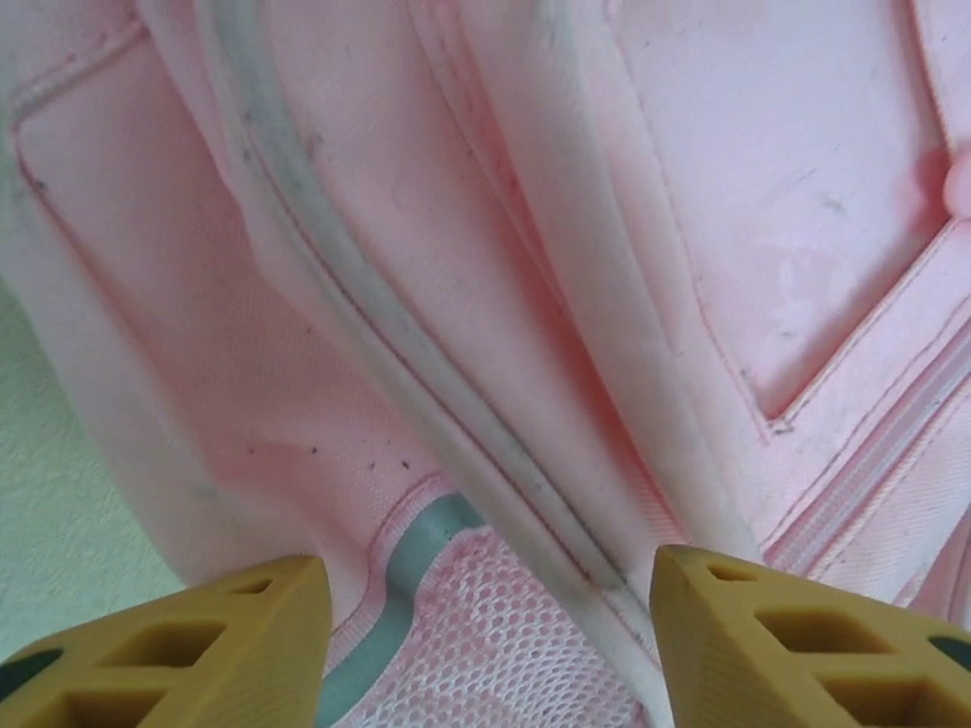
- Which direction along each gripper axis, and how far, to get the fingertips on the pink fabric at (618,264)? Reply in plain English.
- Seen from the gripper's frame, the fingertips reach the pink fabric by moving 2.1 centimeters right, 4.3 centimeters up and 3.0 centimeters forward.
